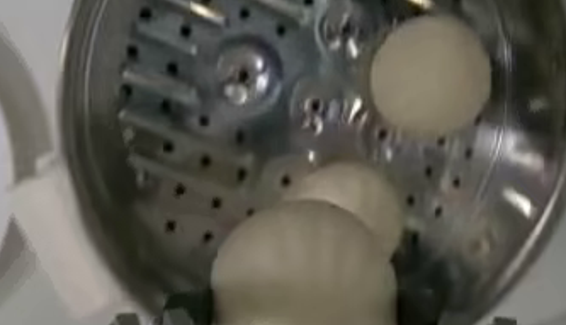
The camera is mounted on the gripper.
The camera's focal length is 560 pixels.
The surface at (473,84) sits 33.8 centimetres from the camera.
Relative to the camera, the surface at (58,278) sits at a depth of 29.2 centimetres.
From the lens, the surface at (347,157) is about 37.1 centimetres away.
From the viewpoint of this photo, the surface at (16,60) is 44.5 centimetres away.
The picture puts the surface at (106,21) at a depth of 31.8 centimetres.
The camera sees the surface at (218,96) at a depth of 34.6 centimetres.
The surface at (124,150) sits 33.9 centimetres from the camera.
